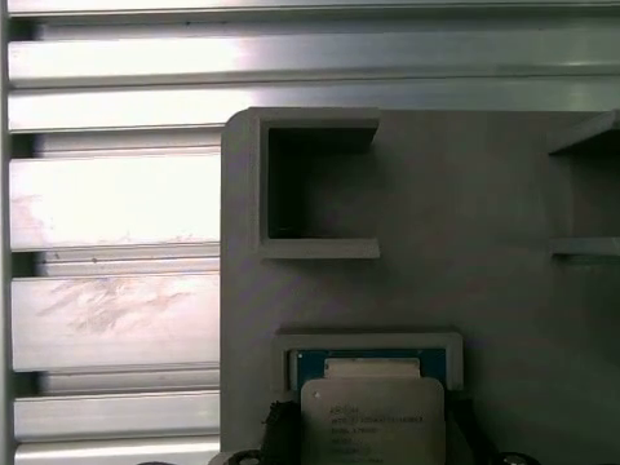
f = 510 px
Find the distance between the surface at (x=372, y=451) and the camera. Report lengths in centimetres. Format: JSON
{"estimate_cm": 15.0}

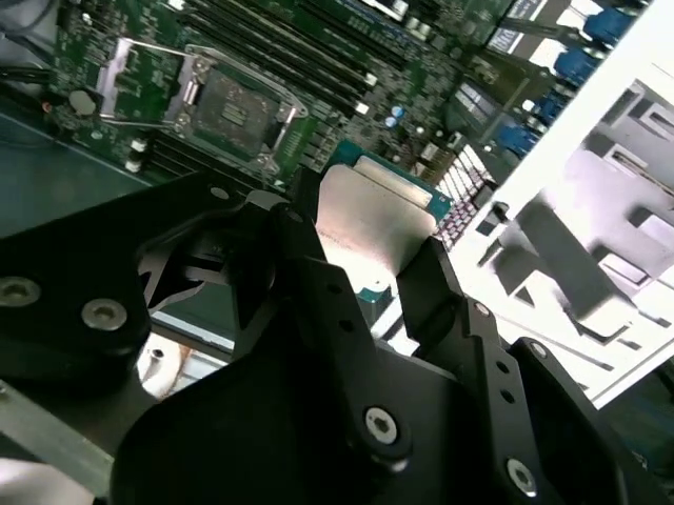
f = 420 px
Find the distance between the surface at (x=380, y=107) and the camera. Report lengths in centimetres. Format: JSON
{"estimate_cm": 33.2}

